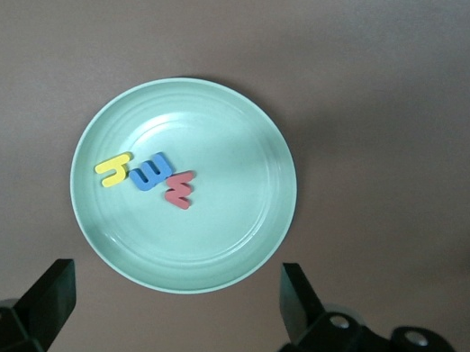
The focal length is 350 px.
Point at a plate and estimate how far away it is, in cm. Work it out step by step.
Position in the image: (211, 132)
Edge pixels: (104, 106), (261, 264)
Apparent span = √((261 − 104)² + (264 − 106)²) = 223 px
Actual span ≈ 19.6 cm
Distance from the camera = focal length × actual span / apparent span = 350 × 19.6 / 223 = 30.8 cm
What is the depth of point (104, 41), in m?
0.308
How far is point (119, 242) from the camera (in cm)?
33.4
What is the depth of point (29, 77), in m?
0.317
